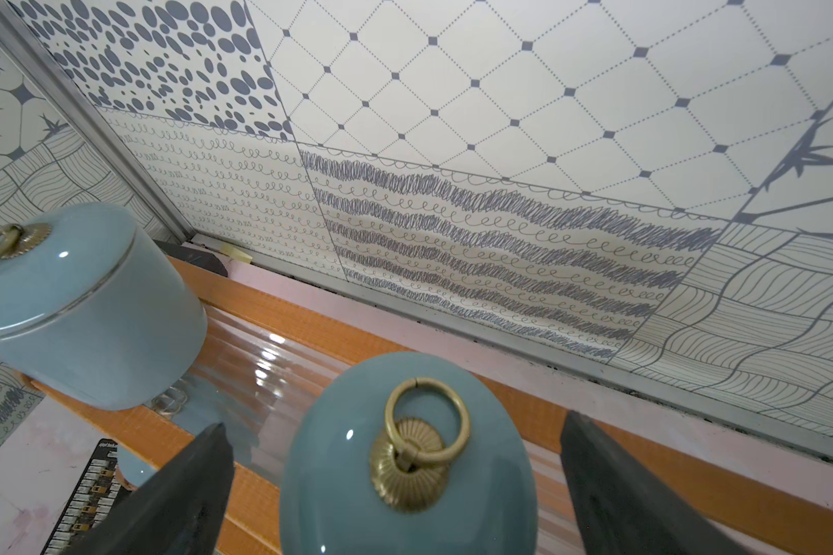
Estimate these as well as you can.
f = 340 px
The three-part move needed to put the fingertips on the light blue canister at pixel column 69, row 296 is 141 mm to the left, 3 mm up and 59 mm forward.
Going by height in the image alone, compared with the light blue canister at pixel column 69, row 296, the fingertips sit lower.
